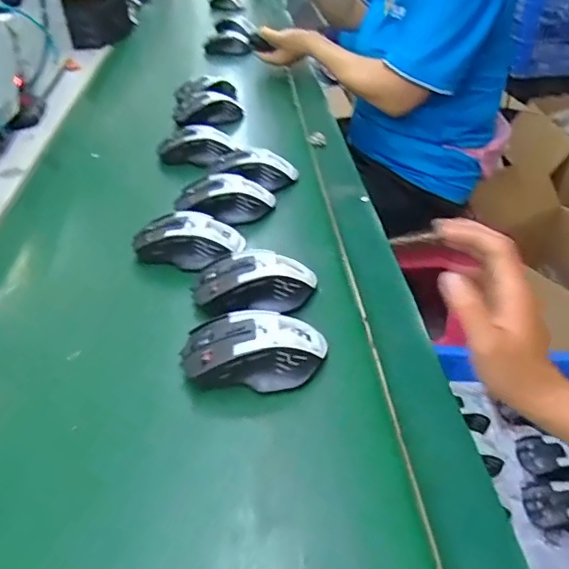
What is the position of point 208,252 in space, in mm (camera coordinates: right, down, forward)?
(-79, -33, 544)

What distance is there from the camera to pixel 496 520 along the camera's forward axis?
33.1 centimetres

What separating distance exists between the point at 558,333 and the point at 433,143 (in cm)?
51.4

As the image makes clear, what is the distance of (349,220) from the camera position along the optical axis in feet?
1.932

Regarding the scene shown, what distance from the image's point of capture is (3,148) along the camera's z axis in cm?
83.4

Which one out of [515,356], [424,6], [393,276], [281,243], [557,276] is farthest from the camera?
[557,276]

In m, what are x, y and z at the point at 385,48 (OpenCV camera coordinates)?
(0.174, -0.408, 0.911)

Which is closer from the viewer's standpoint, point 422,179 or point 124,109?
point 422,179

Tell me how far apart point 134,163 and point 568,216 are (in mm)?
1133

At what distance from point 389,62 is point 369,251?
487mm

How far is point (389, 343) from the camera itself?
452 mm

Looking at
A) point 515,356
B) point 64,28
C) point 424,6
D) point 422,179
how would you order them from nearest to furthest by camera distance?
point 515,356, point 424,6, point 422,179, point 64,28

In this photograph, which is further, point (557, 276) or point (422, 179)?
point (557, 276)

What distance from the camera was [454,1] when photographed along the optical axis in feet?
2.672

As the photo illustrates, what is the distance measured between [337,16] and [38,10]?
589 millimetres

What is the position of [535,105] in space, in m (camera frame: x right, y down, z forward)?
(0.974, -0.695, 2.042)

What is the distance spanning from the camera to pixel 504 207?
4.624 ft

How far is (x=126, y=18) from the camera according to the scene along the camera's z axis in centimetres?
141.7

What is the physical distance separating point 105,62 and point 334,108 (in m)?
0.601

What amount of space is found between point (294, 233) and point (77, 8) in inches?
40.22

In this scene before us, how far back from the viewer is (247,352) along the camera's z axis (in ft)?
1.336

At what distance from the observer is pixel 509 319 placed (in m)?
0.380

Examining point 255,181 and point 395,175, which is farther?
point 395,175
